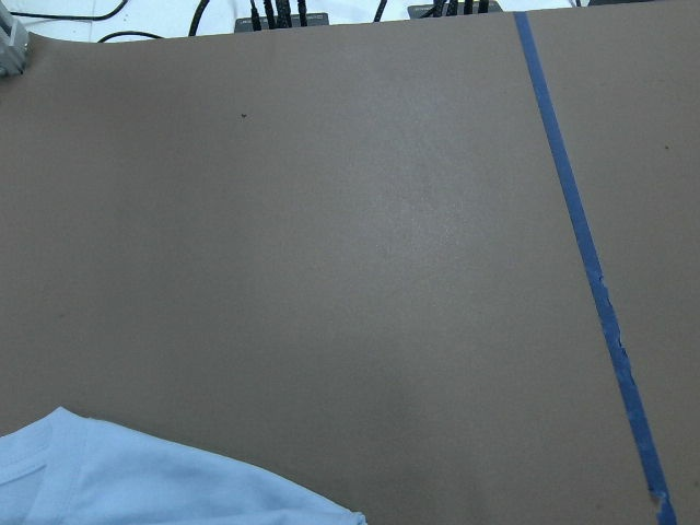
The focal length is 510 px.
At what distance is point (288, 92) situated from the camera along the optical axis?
368mm

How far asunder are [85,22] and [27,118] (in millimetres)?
243

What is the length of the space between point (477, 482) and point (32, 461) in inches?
9.41

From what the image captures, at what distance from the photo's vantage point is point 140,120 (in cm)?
35.8

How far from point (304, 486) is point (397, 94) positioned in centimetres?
26.7

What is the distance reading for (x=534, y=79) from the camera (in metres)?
0.372

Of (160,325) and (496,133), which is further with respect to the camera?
(496,133)

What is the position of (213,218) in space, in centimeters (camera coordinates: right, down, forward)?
(-8.9, -2.8, 32.9)

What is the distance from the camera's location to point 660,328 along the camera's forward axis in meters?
0.301

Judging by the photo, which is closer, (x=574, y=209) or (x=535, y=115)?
(x=574, y=209)

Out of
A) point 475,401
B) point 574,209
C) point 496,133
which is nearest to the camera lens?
point 475,401

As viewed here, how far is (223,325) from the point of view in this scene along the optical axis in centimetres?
30.1

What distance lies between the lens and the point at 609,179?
341mm

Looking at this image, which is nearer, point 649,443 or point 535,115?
point 649,443

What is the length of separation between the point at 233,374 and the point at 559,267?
20.8cm

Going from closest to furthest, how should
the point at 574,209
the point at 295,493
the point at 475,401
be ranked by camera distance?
the point at 295,493 < the point at 475,401 < the point at 574,209

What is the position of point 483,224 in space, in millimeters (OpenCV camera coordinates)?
(86, -23, 327)

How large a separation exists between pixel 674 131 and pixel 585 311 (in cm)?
15.8

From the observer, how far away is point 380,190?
1.106ft

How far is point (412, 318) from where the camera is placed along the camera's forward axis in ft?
0.995

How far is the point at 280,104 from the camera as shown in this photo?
364 mm

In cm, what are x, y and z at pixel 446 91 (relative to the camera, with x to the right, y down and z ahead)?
(7.0, -12.4, 36.9)

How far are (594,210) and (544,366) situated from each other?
0.113 m
